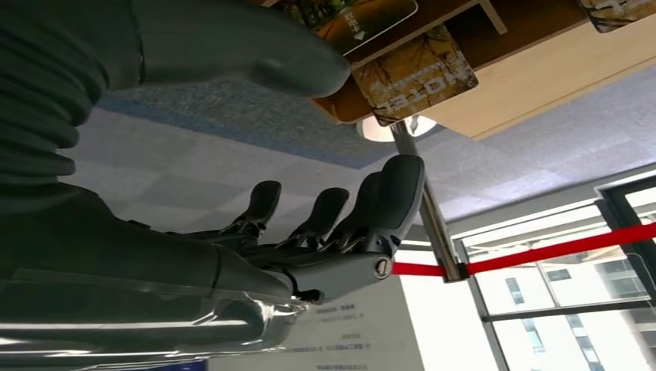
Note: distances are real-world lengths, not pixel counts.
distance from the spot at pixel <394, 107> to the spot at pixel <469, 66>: 5.7 cm.
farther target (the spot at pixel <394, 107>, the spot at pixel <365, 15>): The spot at pixel <394, 107>.
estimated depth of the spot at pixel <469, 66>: 23.6 cm.
